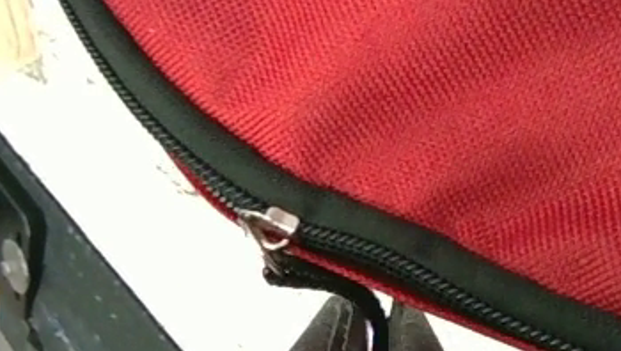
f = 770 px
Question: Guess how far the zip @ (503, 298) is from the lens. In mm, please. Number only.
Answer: 118

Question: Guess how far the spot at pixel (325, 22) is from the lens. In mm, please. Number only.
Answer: 134

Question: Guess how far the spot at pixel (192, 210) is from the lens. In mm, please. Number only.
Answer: 293

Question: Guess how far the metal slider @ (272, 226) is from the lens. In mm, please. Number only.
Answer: 132

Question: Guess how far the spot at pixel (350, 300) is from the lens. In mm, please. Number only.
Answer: 133

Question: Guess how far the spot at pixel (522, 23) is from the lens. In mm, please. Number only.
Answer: 118

